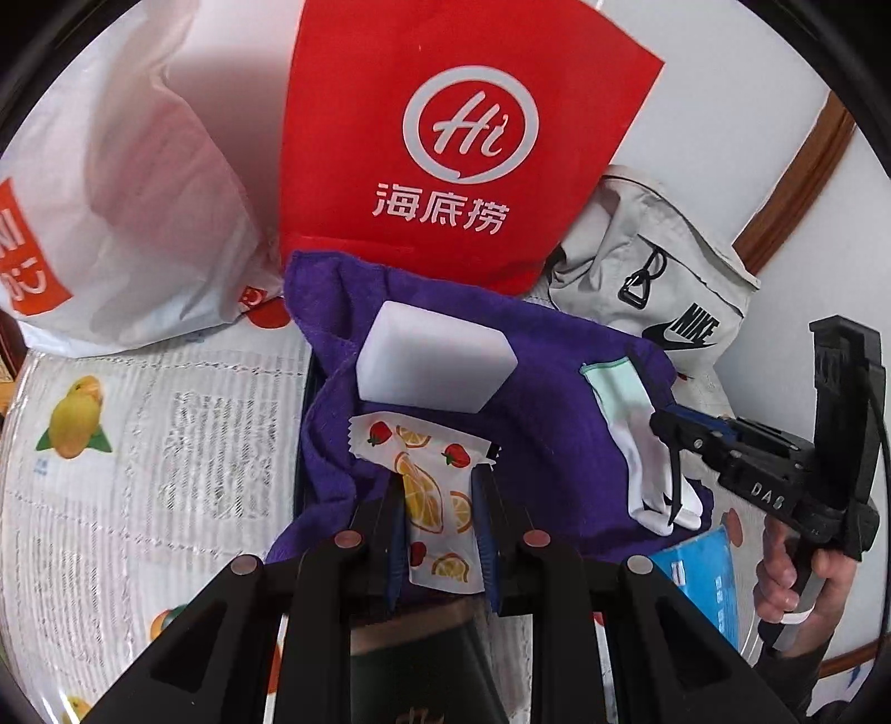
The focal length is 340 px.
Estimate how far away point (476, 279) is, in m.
0.280
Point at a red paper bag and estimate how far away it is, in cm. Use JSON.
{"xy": [445, 140], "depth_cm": 17.0}
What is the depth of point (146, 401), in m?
0.168
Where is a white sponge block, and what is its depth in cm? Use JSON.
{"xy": [434, 360], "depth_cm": 18.1}
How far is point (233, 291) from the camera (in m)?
0.208
